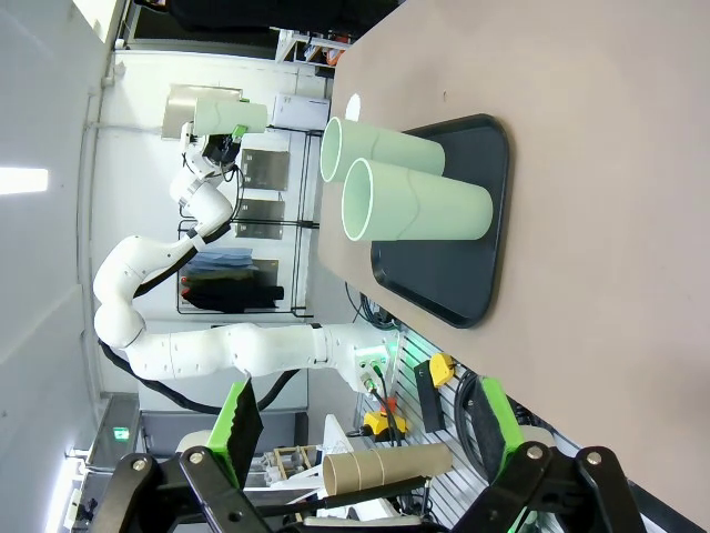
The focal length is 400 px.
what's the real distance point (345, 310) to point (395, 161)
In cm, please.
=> 300.2 cm.
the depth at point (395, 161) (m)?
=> 0.503 m.
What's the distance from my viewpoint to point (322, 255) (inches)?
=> 42.7 in.
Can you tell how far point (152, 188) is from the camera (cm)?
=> 379.0 cm.
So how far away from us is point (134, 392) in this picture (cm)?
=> 423.7 cm.
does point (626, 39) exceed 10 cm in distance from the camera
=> Yes.
